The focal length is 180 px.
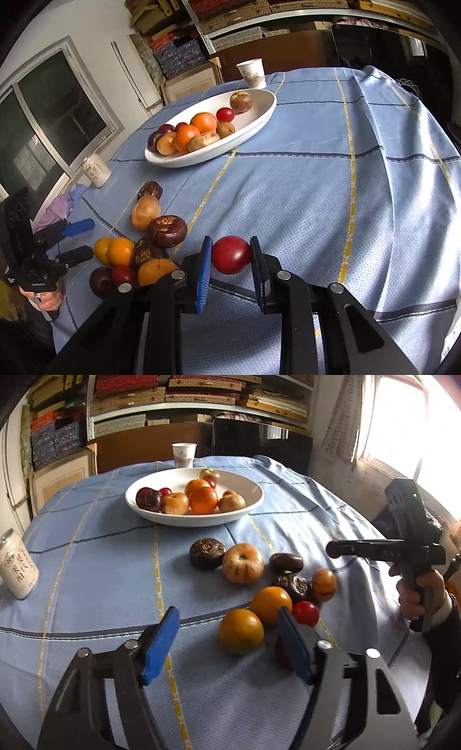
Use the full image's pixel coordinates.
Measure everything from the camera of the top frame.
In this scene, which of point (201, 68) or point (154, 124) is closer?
point (154, 124)

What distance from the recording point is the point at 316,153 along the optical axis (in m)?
0.191

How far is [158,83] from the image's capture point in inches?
54.32

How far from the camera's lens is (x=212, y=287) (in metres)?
0.135

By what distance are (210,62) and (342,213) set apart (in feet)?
4.698

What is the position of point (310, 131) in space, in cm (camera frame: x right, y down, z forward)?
(11.0, -9.2, 22.2)

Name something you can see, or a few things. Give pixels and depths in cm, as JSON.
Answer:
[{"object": "red fruit", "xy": [230, 254], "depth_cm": 11.1}, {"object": "white bowl", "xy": [259, 121], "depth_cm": 21.3}, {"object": "white drink can", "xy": [96, 170], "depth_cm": 36.5}, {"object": "paper cup", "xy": [253, 73], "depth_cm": 38.7}]

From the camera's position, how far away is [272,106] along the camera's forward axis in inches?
9.05

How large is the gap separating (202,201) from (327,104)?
272mm

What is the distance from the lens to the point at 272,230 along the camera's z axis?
15.2 centimetres

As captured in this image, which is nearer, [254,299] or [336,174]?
[254,299]

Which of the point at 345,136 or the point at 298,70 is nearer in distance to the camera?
the point at 345,136

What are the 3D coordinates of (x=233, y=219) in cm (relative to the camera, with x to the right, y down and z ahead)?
(0.1, 2.3, 17.3)

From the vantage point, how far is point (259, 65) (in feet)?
1.222

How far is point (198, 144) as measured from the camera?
223 millimetres

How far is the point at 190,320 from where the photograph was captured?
11.7 cm

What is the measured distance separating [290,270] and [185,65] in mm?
1754

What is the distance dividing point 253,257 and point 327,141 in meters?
0.181
